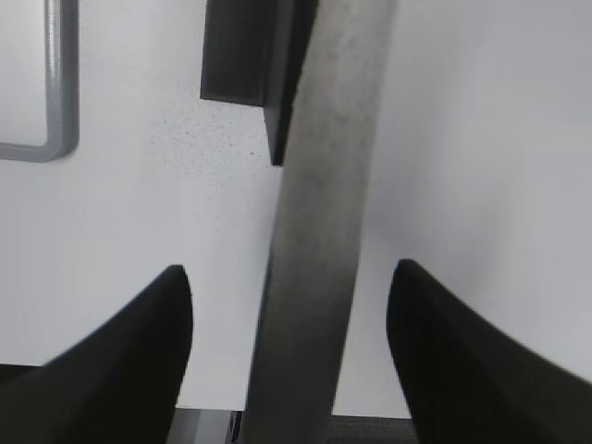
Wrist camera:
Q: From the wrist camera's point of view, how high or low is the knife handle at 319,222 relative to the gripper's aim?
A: up: 0.035 m
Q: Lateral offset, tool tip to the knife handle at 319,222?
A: right: 0.005 m
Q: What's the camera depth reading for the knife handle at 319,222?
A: 0.086 m
